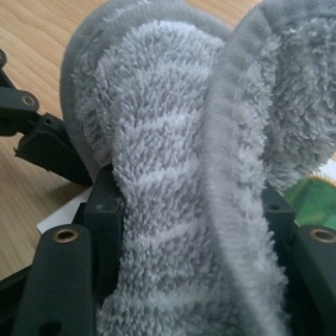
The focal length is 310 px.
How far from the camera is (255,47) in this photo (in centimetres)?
7.1

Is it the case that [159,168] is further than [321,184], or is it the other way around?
[321,184]

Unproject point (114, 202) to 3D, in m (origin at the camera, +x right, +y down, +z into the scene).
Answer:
(-0.013, 0.008, 0.075)

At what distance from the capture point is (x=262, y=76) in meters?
0.075

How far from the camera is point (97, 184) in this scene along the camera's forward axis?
0.083 metres

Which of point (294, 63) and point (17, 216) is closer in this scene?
point (294, 63)

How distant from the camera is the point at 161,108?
0.077 metres

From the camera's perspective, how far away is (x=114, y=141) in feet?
0.267

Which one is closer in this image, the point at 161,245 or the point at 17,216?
the point at 161,245

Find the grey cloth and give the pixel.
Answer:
[204,161]

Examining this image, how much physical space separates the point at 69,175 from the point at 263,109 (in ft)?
0.312

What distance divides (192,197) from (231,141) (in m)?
0.016

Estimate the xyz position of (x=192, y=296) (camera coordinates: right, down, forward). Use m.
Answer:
(0.005, 0.028, 0.066)

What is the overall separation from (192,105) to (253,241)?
35mm

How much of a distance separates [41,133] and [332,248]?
4.06 inches

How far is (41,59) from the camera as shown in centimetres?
20.5

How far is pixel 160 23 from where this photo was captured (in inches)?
3.30

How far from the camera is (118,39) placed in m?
0.084
